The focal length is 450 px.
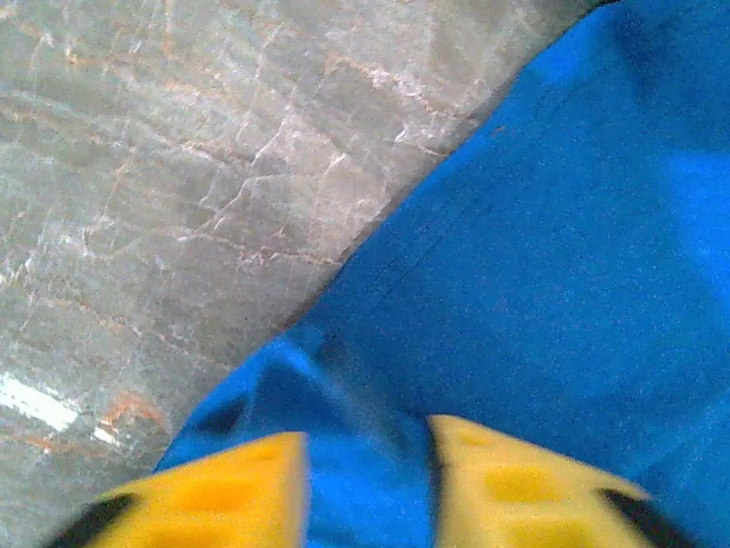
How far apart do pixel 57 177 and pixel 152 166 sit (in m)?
0.024

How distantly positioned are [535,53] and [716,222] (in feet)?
0.324

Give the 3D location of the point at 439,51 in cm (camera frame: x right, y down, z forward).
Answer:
(2.5, -6.8, 13.7)

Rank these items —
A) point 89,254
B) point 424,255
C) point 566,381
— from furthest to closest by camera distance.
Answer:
point 566,381
point 424,255
point 89,254

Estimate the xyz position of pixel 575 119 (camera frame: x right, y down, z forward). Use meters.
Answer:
(0.073, -0.053, 0.151)

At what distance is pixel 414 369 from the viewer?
0.154 m

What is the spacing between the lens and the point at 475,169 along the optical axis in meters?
0.146

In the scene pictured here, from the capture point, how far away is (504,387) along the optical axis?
6.52 inches

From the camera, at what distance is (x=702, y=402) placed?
0.606ft

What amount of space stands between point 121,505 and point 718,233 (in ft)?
0.687

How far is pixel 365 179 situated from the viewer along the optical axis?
0.452ft

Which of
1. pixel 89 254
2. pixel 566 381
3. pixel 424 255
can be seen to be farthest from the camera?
pixel 566 381

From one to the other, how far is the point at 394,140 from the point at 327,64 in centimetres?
2.9

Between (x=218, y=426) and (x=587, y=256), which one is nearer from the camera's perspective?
(x=218, y=426)

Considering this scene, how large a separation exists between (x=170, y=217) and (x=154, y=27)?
0.049 meters

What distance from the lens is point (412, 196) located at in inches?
5.62

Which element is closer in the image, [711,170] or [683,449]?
[711,170]

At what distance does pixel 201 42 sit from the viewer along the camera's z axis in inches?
4.72

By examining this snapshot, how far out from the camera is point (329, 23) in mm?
127

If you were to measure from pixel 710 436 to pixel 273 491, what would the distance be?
0.670 ft

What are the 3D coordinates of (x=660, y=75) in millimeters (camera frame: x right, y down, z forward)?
(105, -69, 155)

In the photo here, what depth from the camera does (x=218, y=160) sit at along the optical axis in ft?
0.414

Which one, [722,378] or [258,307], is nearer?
[258,307]
